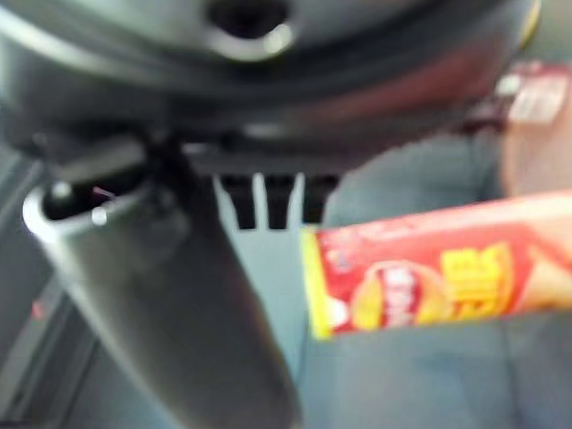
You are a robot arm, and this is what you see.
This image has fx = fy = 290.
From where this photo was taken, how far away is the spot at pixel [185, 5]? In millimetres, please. 42 millimetres
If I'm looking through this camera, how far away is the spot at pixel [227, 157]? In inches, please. 2.5 inches
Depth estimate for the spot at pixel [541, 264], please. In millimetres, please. 136 millimetres
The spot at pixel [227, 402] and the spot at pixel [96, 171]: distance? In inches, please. 3.1 inches
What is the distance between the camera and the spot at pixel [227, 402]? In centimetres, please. 9.0 centimetres
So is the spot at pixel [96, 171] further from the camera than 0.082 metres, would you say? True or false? False
